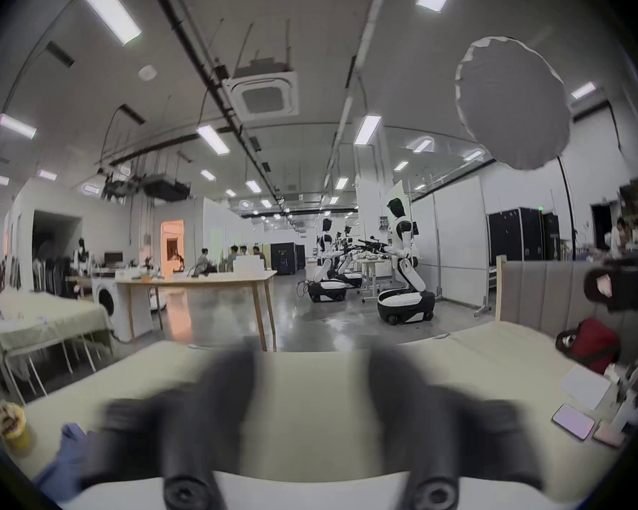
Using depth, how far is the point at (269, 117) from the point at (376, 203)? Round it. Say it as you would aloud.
three hundred ninety-one centimetres
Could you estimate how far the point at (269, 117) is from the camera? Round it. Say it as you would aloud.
two hundred eighty-eight centimetres
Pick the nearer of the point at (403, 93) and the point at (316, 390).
the point at (316, 390)
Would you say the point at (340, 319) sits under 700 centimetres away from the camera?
yes
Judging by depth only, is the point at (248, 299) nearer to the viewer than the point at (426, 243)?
no
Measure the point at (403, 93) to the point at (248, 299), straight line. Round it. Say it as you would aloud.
six hundred sixty centimetres
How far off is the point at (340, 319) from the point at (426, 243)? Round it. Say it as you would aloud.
two hundred seven centimetres
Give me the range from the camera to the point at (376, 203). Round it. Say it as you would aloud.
five hundred seventy-seven centimetres
